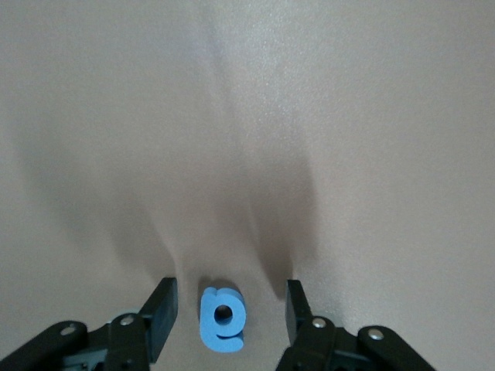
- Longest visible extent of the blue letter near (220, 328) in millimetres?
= 34
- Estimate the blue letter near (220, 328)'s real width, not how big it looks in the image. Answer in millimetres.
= 24
